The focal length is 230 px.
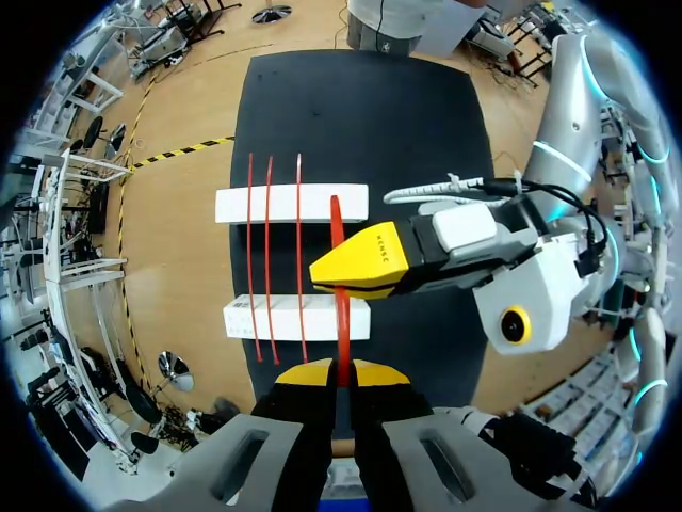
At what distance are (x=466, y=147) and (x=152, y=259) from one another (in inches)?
73.22

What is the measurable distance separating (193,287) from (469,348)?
1.518 m

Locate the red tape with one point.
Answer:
[336,229]

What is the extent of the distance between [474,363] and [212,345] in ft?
4.982

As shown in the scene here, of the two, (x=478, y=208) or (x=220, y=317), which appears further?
(x=220, y=317)

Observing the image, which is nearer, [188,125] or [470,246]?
[470,246]

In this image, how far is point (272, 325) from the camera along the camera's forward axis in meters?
0.390

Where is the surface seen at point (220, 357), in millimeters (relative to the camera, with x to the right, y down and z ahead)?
(-878, 657, 1299)

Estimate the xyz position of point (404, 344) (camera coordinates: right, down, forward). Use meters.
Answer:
(0.148, 0.204, 0.536)

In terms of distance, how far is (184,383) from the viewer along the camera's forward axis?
4.188 ft

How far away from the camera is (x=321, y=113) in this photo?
45.5 centimetres

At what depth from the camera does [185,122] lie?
1075 millimetres

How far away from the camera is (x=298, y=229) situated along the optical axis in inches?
14.84

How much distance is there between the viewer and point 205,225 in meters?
1.191

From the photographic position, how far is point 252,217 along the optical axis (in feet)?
1.208

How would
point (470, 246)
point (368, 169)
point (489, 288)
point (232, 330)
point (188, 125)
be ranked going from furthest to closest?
point (188, 125), point (368, 169), point (232, 330), point (489, 288), point (470, 246)

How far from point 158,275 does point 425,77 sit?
1.839 metres

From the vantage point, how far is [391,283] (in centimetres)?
11.9
